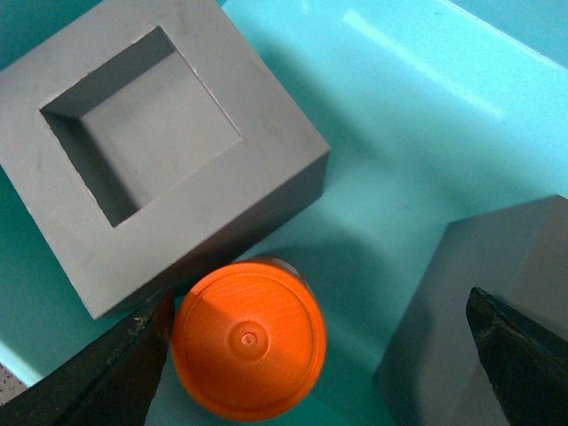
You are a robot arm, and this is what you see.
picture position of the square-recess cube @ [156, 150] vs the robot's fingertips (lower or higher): higher
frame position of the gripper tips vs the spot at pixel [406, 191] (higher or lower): lower
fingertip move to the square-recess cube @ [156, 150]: left: 5.4 cm; up: 2.7 cm; forward: 4.6 cm
